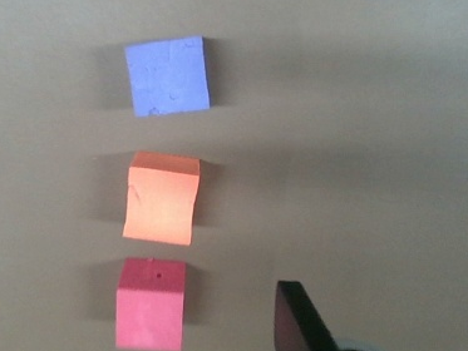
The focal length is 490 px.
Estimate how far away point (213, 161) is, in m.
0.462
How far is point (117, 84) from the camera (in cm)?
45.2
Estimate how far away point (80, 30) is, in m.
0.444
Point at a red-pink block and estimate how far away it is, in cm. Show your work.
Position in the image: (149, 302)
Edges: (146, 350), (153, 259)
Size in pixels = sqrt((153 - 146)^2 + (350 - 259)^2) = 91 px
True size: about 8.2 cm
Depth = focal length * true size / size in pixels = 490 * 8.2 / 91 = 44.2 cm
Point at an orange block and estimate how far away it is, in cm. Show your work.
Position in the image: (162, 198)
Edges: (127, 193), (196, 202)
Size in pixels = sqrt((196 - 127)^2 + (202 - 193)^2) = 70 px
True size: about 5.8 cm
Depth = focal length * true size / size in pixels = 490 * 5.8 / 70 = 40.6 cm
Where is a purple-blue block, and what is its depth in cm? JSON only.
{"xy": [166, 75], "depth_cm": 38.9}
